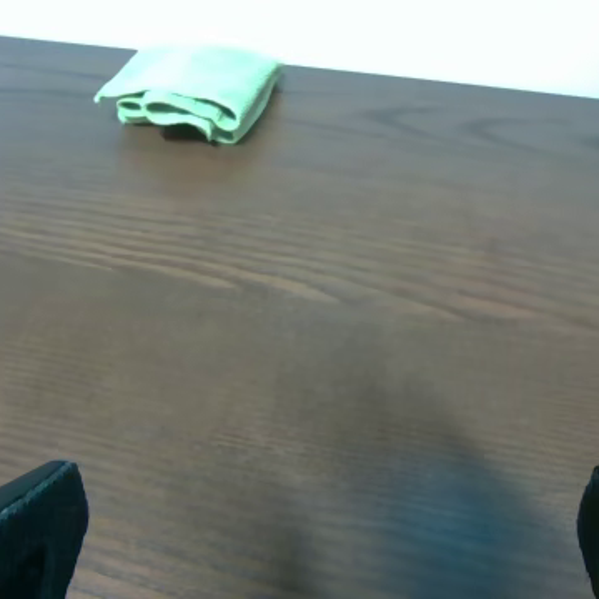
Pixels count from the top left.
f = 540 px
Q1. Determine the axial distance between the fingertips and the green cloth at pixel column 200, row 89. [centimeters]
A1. Approx. 38.8 cm

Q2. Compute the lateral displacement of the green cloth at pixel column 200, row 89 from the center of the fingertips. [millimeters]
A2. Left: 102 mm

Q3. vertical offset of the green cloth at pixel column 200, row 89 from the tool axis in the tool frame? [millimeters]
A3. Up: 35 mm

